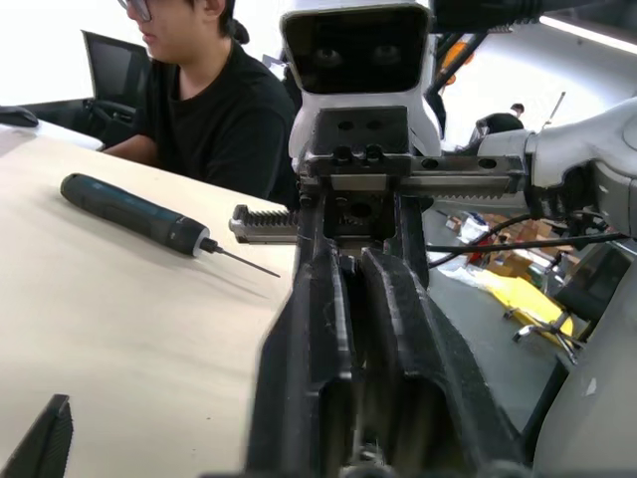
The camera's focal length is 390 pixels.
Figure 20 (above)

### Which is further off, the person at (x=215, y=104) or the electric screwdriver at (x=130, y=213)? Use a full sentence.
Of the person at (x=215, y=104) and the electric screwdriver at (x=130, y=213), the more remote from the camera is the person.

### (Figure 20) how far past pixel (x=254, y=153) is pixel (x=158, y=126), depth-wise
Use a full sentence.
Pixel (x=158, y=126) sits deeper in the scene than pixel (x=254, y=153), by 166 millimetres.

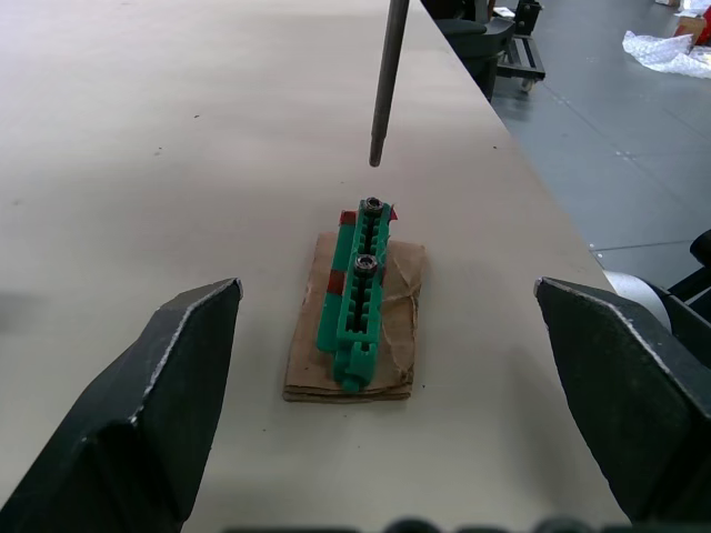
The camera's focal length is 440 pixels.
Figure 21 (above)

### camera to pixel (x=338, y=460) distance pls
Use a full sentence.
From the viewpoint of this photo, pixel (x=338, y=460) is 84 millimetres away.

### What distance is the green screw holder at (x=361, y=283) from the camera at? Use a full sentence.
The estimated depth of the green screw holder at (x=361, y=283) from the camera is 96 millimetres.

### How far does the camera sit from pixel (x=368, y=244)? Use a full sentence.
Pixel (x=368, y=244) sits 108 millimetres from the camera.

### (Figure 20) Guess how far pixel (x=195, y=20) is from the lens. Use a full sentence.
Along the camera's viewing axis, pixel (x=195, y=20) is 763 millimetres out.

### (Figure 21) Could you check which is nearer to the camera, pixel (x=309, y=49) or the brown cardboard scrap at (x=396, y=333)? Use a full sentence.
When pixel (x=309, y=49) and the brown cardboard scrap at (x=396, y=333) are compared by distance to the camera, the closer is the brown cardboard scrap at (x=396, y=333).

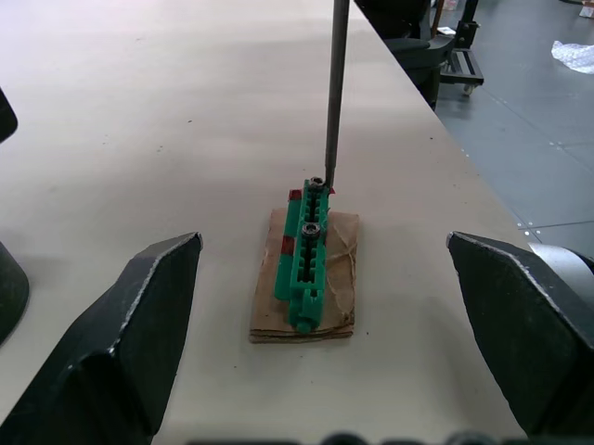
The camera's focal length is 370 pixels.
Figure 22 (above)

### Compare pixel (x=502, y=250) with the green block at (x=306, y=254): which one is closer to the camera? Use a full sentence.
Comparing pixel (x=502, y=250) with the green block at (x=306, y=254), the nearer to the camera is pixel (x=502, y=250).

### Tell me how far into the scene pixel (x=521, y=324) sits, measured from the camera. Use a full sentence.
The z-distance from the camera to pixel (x=521, y=324) is 70 millimetres.

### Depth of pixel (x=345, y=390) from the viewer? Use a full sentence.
Pixel (x=345, y=390) is at a depth of 86 millimetres.

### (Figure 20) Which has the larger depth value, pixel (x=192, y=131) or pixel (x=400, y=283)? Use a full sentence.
Depth comparison of pixel (x=192, y=131) and pixel (x=400, y=283): the farther is pixel (x=192, y=131).

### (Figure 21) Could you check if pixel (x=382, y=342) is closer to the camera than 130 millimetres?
yep

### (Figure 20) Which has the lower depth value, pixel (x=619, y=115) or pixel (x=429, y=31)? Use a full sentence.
From the camera's viewpoint, the closer of pixel (x=619, y=115) and pixel (x=429, y=31) is pixel (x=429, y=31).

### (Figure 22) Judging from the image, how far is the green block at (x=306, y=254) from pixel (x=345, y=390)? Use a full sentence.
Between the green block at (x=306, y=254) and pixel (x=345, y=390), the distance is 35 millimetres.

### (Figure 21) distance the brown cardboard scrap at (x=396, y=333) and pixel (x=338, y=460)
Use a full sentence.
distance from the brown cardboard scrap at (x=396, y=333) to pixel (x=338, y=460) is roughly 30 millimetres

